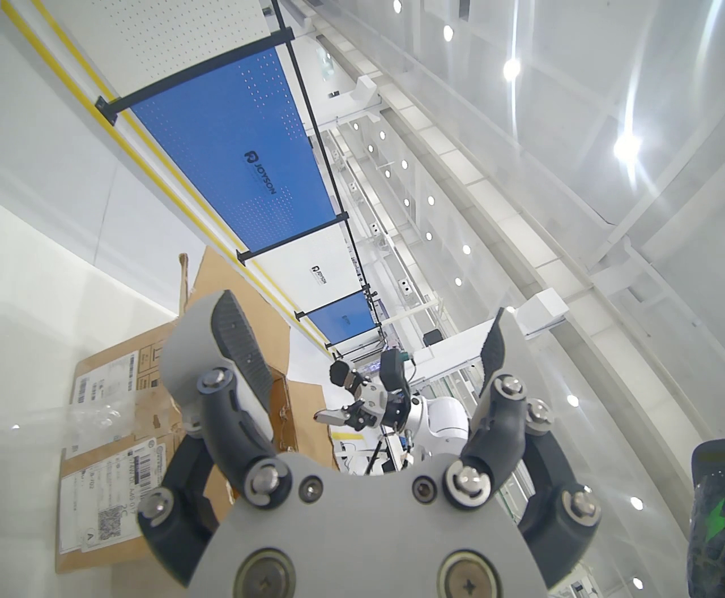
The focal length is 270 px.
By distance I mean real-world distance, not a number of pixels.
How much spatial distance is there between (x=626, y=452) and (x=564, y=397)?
1378 millimetres

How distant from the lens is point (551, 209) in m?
4.693

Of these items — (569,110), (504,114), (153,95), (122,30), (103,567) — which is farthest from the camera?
(504,114)

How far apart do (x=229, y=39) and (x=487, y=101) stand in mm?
5241

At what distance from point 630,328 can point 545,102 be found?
3.844 metres

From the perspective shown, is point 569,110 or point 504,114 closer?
point 569,110

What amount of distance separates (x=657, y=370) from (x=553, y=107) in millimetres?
4406

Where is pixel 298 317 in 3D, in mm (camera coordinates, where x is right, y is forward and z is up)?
(-944, 3747, -256)

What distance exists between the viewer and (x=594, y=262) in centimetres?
431.9

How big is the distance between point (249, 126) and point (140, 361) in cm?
201.2

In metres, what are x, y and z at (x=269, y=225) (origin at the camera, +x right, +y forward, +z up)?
(-0.899, 2.484, 0.689)

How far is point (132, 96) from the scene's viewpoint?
145.7 centimetres

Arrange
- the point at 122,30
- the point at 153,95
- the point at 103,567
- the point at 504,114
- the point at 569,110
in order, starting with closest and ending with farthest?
the point at 103,567 < the point at 122,30 < the point at 153,95 < the point at 569,110 < the point at 504,114

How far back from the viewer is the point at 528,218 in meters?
5.164

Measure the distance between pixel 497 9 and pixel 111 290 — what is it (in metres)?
6.215

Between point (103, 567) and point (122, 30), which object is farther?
point (122, 30)

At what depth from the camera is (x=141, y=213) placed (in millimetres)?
1522

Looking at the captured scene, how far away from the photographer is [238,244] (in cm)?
256.3

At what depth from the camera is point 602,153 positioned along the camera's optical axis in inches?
139.24

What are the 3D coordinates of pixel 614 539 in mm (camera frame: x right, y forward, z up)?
(4679, 4482, -4576)

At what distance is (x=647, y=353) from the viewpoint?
157.81 inches

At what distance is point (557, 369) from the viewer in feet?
17.010
